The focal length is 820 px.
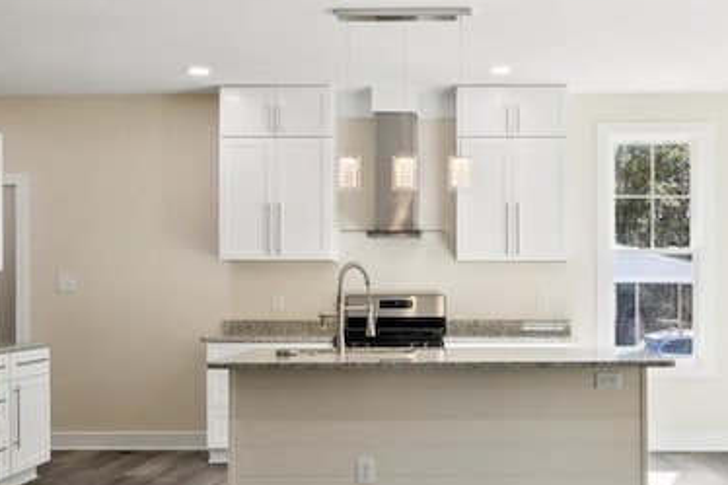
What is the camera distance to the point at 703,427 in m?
5.96

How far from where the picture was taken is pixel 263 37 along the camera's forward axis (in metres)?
5.00

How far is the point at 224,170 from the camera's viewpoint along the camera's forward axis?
20.4ft

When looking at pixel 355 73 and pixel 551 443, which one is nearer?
pixel 551 443

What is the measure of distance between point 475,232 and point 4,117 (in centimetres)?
377

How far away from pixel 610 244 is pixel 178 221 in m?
3.36

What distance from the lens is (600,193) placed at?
20.3 ft

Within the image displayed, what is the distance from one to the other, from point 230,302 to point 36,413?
5.30ft

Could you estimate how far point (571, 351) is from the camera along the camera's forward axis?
13.7ft

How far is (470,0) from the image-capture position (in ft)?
14.0

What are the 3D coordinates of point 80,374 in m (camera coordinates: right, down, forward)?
(-2.16, 1.03, 6.54)

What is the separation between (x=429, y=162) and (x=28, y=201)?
3110 millimetres

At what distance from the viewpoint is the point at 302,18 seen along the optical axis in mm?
4595

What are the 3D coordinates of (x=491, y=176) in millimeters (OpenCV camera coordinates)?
(950, -490, 6036)

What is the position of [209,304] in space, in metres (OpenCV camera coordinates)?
(-1.18, 0.49, 6.50)

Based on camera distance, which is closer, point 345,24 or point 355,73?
point 345,24

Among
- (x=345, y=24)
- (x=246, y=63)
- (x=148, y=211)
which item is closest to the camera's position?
(x=345, y=24)

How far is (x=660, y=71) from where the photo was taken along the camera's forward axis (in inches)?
216

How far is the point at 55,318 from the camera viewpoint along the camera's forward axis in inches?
260

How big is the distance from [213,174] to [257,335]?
1315 mm

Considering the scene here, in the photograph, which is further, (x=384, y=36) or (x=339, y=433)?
(x=384, y=36)

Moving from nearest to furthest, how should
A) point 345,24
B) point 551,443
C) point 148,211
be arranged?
point 551,443 < point 345,24 < point 148,211

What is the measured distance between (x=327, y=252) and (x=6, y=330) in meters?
2.63
